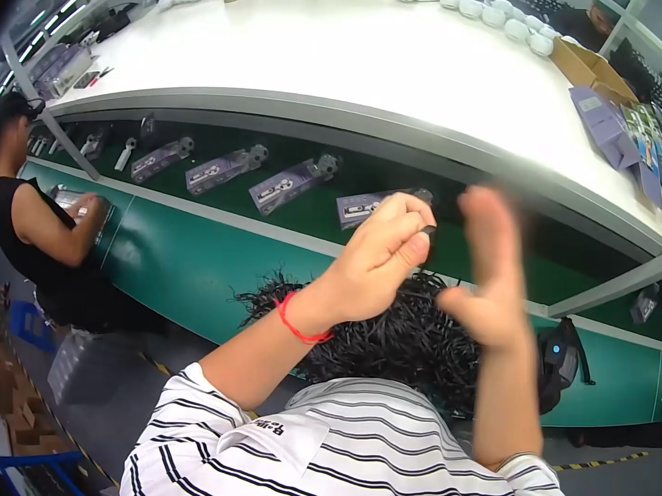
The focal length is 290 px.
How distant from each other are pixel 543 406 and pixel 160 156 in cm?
161.8

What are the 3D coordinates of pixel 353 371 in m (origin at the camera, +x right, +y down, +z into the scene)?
(0.047, 0.293, 0.643)

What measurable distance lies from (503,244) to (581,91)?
1.725 feet

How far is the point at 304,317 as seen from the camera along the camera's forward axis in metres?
0.27

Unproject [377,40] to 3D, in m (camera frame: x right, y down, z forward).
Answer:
(0.077, -0.446, 0.492)

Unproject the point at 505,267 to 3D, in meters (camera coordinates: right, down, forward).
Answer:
(0.166, 0.018, 0.240)

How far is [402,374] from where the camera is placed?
632mm

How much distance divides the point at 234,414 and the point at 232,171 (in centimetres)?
83.0

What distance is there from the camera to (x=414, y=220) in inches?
9.66

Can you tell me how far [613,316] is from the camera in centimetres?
66.9

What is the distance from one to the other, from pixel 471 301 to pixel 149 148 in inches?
52.56

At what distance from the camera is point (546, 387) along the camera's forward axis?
582 mm

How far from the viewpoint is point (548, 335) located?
64.1 centimetres

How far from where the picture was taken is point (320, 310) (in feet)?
0.84

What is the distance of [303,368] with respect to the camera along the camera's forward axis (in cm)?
71.0

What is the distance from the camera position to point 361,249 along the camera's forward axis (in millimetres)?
245
